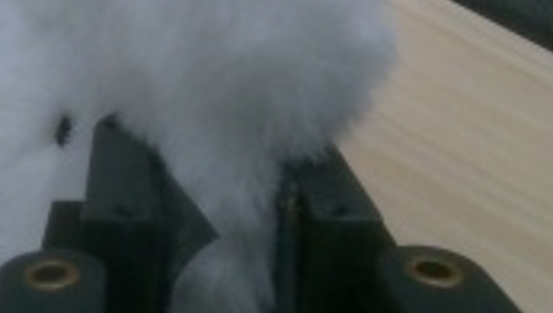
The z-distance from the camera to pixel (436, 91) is 37 centimeters.
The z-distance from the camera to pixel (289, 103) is 9 centimeters.
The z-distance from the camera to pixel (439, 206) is 34 centimeters.
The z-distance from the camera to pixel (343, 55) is 9 centimeters.
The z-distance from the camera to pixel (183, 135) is 9 centimeters.
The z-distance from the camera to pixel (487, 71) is 39 centimeters.
